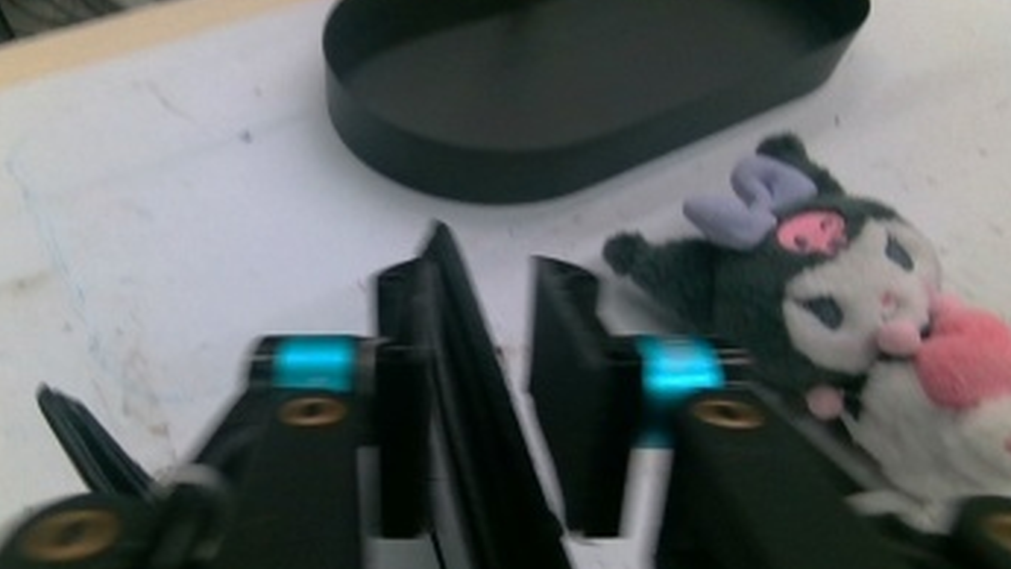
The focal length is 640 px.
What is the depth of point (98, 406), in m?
0.21
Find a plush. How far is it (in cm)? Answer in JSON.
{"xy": [807, 277], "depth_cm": 18.8}
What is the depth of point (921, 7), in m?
0.38
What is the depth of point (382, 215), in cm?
26.2
